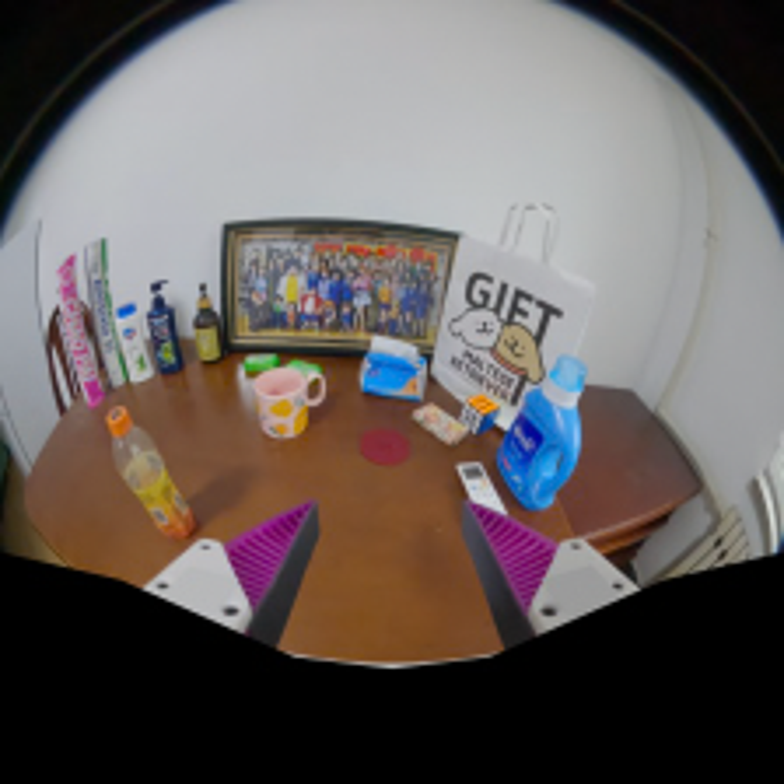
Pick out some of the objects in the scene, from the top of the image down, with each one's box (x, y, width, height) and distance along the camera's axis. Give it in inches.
1. white gift bag: [430, 203, 165, 227]; 21.8 in
2. framed group photo: [220, 220, 238, 134]; 27.7 in
3. dark blue pump bottle: [147, 280, 35, 94]; 22.2 in
4. brown glass bottle: [192, 284, 32, 80]; 24.9 in
5. blue detergent bottle: [497, 354, 91, 157]; 16.8 in
6. blue tissue pack: [360, 354, 67, 48]; 26.1 in
7. pink mug: [252, 368, 74, 70]; 19.0 in
8. puzzle cube: [458, 396, 42, 38]; 23.1 in
9. red round coaster: [360, 430, 50, 36]; 21.5 in
10. white remote control: [455, 462, 53, 52]; 19.4 in

